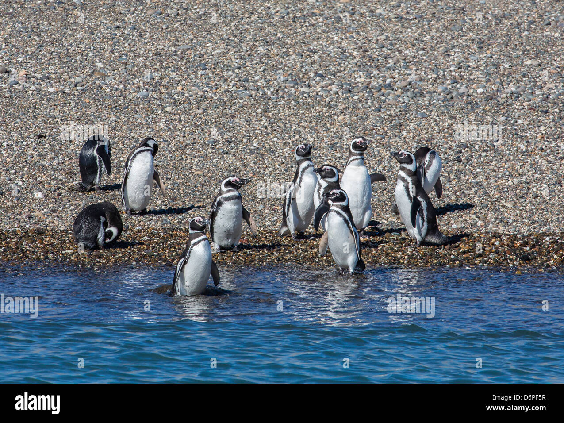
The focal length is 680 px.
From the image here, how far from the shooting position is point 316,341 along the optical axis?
6669mm

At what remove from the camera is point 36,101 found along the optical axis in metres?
15.4

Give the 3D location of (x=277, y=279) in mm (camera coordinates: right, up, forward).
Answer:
(-63, -885, 8844)

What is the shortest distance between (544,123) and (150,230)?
27.2ft

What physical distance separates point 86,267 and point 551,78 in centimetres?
1142

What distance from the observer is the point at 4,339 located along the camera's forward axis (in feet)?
22.1

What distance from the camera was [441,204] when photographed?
11631 millimetres

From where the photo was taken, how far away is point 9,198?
1174 centimetres

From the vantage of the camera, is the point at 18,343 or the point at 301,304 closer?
the point at 18,343

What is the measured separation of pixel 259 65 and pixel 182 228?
6801 mm

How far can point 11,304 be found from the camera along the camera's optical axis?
7.71 meters

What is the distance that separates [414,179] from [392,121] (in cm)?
409

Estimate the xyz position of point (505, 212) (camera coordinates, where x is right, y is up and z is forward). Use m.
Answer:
(3.64, -0.01, 11.13)

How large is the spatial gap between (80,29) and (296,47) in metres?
5.91

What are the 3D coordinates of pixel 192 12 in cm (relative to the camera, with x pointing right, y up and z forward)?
(-245, 547, 1876)

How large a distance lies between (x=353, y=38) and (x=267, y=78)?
2930mm

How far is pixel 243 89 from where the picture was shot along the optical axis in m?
15.6

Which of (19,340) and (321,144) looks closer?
(19,340)

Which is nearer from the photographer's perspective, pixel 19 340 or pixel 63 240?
pixel 19 340

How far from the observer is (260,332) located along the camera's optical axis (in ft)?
22.6

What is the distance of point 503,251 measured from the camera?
985cm

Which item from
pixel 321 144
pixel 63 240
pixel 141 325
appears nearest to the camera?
pixel 141 325
